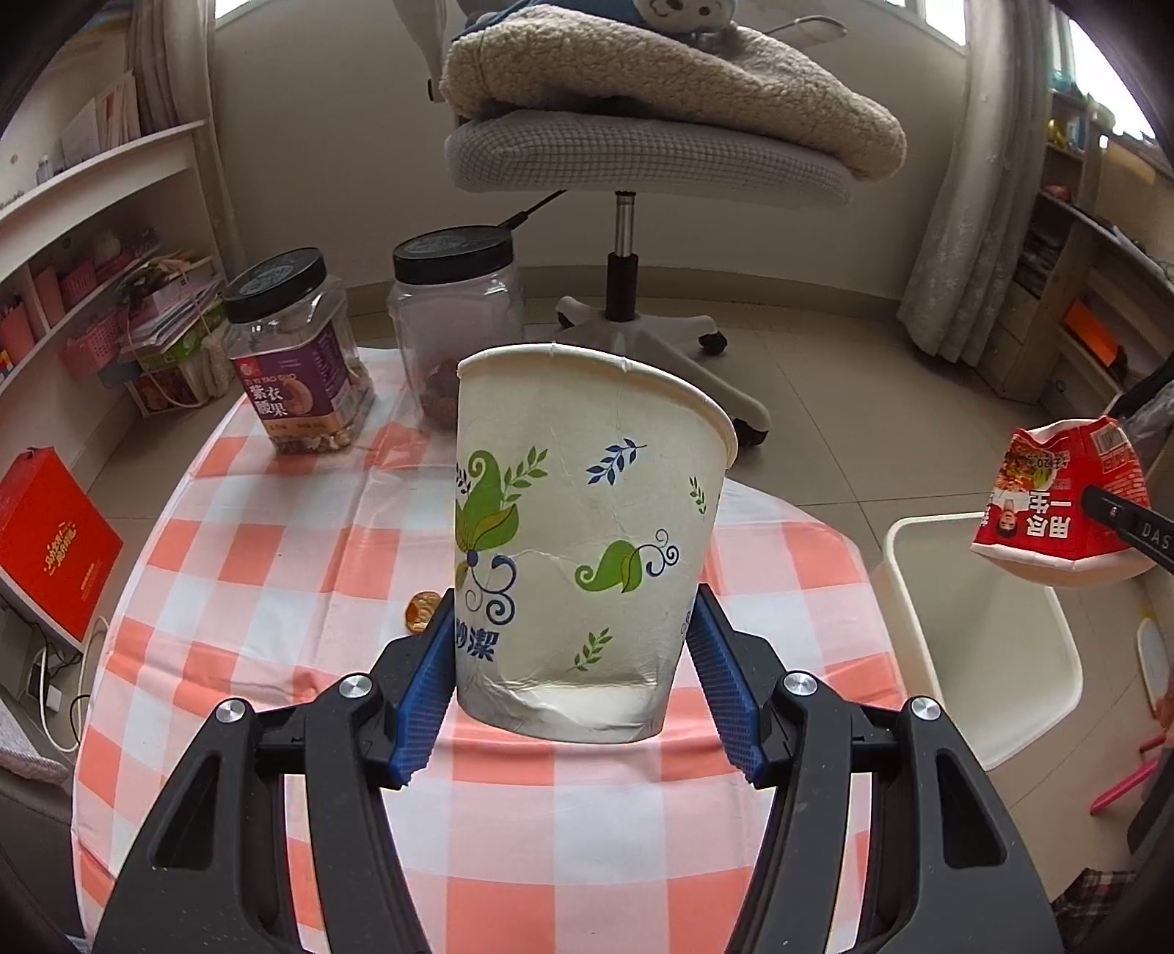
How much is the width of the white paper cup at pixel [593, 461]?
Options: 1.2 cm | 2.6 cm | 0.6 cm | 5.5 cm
5.5 cm
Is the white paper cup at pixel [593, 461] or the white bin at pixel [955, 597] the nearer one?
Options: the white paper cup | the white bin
the white paper cup
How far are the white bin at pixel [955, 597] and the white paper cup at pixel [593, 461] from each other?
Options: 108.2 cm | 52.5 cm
52.5 cm
